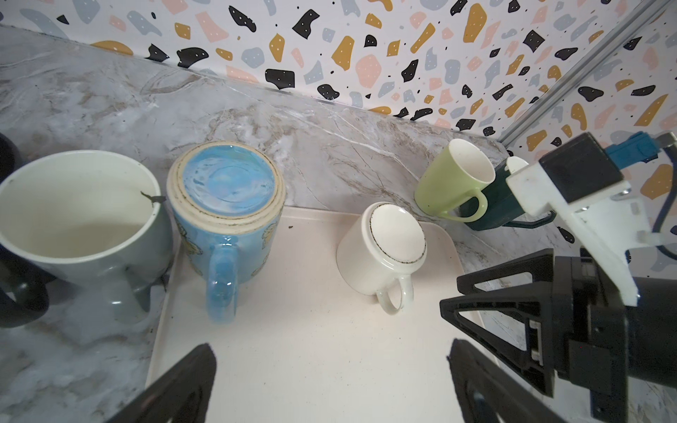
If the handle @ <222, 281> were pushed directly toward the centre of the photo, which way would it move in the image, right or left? right
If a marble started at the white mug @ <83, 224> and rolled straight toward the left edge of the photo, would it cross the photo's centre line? no
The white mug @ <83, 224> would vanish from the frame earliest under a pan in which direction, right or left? right
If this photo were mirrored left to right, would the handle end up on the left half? no
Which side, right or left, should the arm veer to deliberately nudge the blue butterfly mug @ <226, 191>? left
